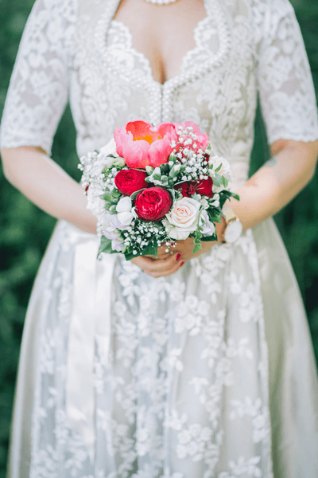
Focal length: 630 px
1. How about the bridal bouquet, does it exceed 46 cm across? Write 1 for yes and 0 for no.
0
